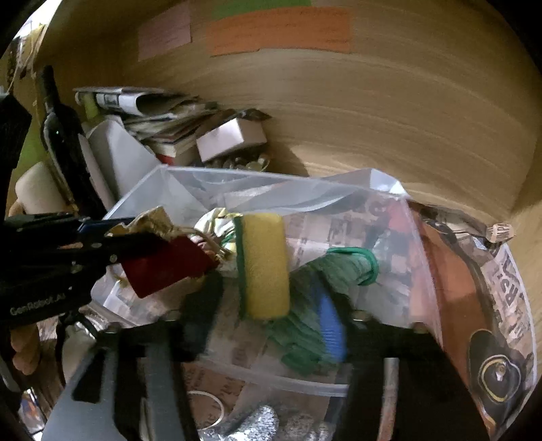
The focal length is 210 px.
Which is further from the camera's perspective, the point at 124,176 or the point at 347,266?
the point at 124,176

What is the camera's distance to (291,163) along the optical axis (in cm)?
31.4

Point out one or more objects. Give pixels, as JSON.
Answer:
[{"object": "dark bottle", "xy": [59, 135]}]

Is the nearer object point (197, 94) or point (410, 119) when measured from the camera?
point (410, 119)

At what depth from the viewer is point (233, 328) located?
0.505 ft

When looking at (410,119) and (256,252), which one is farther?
(410,119)

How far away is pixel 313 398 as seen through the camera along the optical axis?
4.23 inches

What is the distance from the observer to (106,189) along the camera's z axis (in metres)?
0.231

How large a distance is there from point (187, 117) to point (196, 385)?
0.966ft

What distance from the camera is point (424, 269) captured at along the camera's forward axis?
0.108 meters

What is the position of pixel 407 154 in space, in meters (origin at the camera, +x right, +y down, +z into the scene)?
(0.183, -0.089, 0.227)

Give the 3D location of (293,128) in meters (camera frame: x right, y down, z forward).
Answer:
(0.032, -0.131, 0.278)

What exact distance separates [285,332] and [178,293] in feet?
0.338

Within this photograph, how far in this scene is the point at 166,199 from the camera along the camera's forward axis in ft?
0.732

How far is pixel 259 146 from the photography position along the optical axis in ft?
0.940

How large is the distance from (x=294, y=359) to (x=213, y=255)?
109mm

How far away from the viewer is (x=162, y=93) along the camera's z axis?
0.227 m

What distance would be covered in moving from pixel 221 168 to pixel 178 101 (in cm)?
13.8
